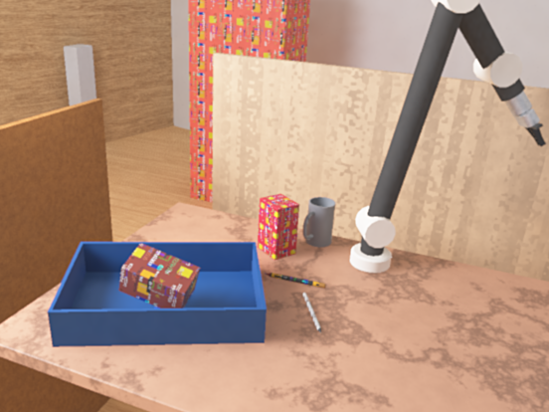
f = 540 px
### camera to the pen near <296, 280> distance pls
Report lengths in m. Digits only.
1.19

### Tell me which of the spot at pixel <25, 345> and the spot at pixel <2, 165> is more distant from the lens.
spot at pixel <2, 165>

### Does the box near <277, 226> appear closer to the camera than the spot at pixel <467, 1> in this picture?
Nope

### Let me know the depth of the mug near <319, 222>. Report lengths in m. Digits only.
1.33

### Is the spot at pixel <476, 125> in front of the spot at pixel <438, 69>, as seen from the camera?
Nope

